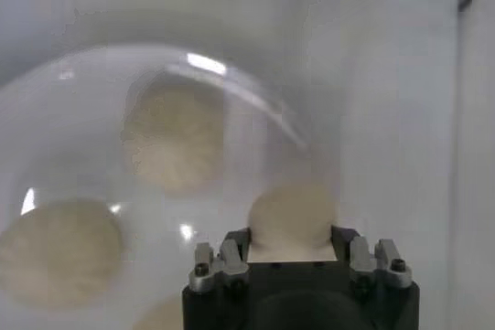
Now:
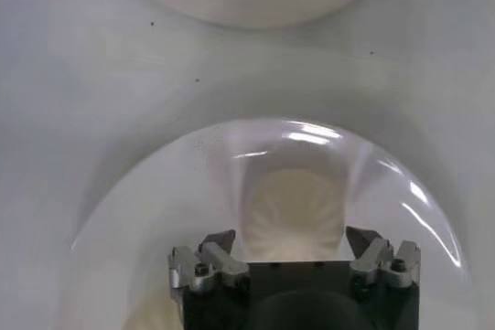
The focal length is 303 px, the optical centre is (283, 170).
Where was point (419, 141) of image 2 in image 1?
[296, 76]
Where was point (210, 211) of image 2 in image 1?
[95, 137]
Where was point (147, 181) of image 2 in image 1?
[21, 104]
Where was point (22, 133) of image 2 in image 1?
out of view
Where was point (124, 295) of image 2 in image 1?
[4, 220]
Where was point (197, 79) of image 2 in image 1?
[76, 10]
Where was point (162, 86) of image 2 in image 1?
[37, 14]
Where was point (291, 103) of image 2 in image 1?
[175, 38]
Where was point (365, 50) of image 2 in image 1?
out of view
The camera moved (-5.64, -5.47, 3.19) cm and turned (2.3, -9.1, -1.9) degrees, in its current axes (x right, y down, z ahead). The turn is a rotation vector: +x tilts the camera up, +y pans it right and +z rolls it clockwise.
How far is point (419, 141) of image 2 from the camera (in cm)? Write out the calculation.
In image 1: (296, 76)
Lens distortion: small
Without the rotation = (296, 76) rotated by (-2.3, 9.1, 1.9) degrees = (347, 89)
Disparity in x = 347 - 419 = -72 px
Pixels from centre = 347 - 283 = 64 px
Depth = (focal length · move right - pixels from centre · move ahead) / disparity = (303 · (-5.64) - 64 · 3.19) / (-72) = (-1708.92 - 204.16) / (-72) = -1913.08 / (-72) = 26.6 cm
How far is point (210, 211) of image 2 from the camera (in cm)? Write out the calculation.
In image 1: (95, 137)
Lens distortion: small
Without the rotation = (95, 137) rotated by (-2.3, 9.1, 1.9) degrees = (158, 146)
Disparity in y = 146 - 211 = -65 px
Pixels from centre = 146 - 170 = -24 px
Depth = (focal length · move down - pixels from centre · move ahead) / disparity = (303 · (-5.47) - (-24) · 3.19) / (-65) = (-1657.41 - (-76.56)) / (-65) = -1580.85 / (-65) = 24.3 cm
